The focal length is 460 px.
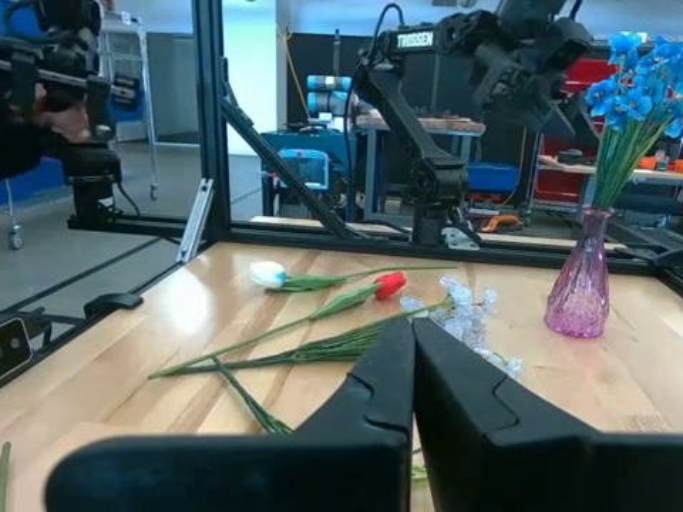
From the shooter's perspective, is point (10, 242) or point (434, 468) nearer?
point (434, 468)

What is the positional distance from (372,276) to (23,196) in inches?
153.15

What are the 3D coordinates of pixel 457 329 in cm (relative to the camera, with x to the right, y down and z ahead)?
(11.6, 7.3, 44.8)

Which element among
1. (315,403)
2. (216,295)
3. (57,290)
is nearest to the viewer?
(315,403)

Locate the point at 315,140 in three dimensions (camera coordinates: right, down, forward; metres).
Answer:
(-0.157, -0.714, 2.836)

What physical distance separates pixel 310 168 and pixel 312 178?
0.202 feet

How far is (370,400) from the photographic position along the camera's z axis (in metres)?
0.066

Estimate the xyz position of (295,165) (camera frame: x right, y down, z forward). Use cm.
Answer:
(-27.9, -55.6, 284.1)

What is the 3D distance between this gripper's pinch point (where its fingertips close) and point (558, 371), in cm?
39.3

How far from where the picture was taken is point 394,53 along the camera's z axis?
0.753 m

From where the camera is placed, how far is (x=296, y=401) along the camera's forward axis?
0.386m

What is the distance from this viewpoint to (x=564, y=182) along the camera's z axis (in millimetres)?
3537

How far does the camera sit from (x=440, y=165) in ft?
2.313

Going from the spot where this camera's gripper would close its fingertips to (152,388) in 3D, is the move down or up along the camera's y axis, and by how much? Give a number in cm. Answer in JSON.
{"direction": "down", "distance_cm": 9.4}

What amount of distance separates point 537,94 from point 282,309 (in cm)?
37.9

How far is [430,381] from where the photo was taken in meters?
0.081

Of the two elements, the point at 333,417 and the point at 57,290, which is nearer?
the point at 333,417

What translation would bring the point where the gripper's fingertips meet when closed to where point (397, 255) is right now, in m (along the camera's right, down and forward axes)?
(0.077, -0.020, 0.647)

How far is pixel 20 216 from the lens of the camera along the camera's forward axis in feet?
12.330

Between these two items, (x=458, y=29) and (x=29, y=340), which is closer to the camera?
(x=29, y=340)

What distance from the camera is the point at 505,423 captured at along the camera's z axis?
0.059m

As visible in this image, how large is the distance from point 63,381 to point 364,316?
0.302 meters

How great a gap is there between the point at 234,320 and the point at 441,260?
1.192 ft

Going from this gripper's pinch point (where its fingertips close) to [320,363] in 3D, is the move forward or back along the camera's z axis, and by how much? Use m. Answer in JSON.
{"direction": "forward", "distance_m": 0.336}

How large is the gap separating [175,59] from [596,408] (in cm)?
544.0

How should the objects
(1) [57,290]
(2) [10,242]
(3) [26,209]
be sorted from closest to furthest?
(1) [57,290] < (2) [10,242] < (3) [26,209]

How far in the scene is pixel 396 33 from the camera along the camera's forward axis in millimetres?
736
